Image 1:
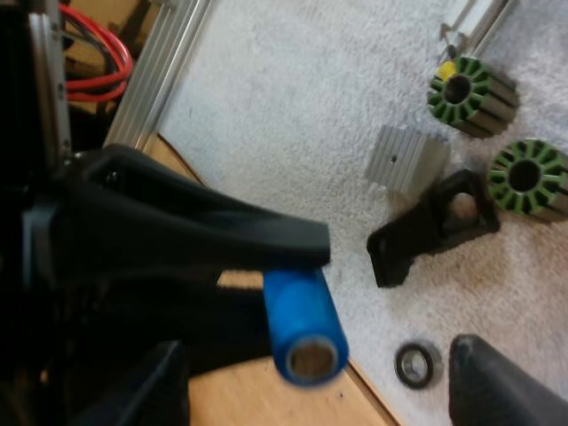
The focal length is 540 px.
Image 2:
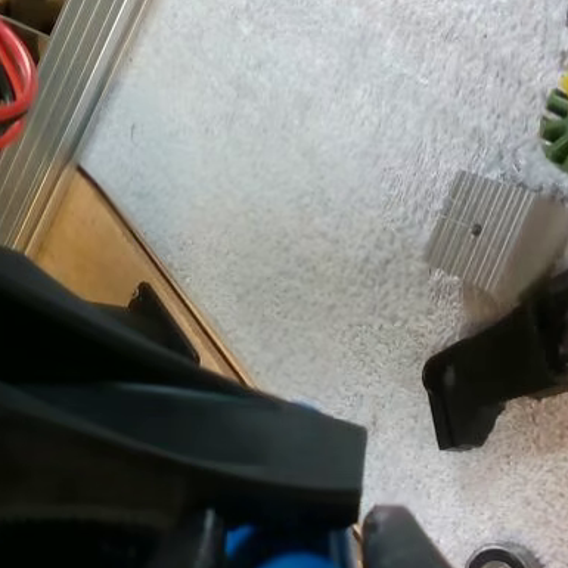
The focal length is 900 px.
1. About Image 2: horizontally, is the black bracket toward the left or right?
Right.
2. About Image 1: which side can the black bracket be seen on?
Right.
